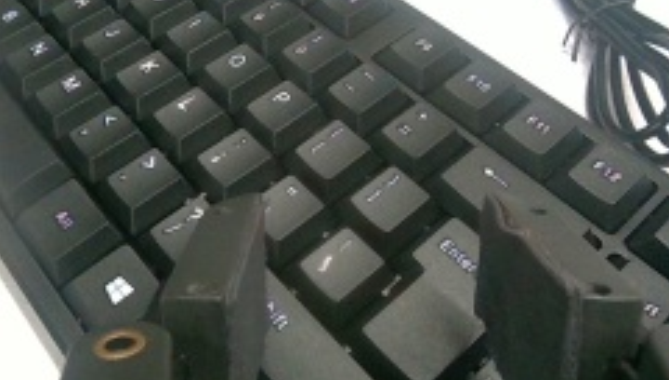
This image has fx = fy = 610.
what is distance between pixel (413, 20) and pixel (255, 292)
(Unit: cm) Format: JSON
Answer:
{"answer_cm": 11.3}
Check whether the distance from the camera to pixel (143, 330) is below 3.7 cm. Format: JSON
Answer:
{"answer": false}
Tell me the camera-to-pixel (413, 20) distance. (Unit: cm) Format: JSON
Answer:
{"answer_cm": 17.4}
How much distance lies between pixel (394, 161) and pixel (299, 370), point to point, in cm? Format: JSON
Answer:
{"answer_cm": 5.5}
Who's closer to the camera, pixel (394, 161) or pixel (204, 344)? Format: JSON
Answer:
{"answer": "pixel (204, 344)"}
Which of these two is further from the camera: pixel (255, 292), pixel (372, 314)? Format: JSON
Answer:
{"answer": "pixel (372, 314)"}
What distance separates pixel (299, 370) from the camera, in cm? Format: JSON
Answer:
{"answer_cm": 11.4}
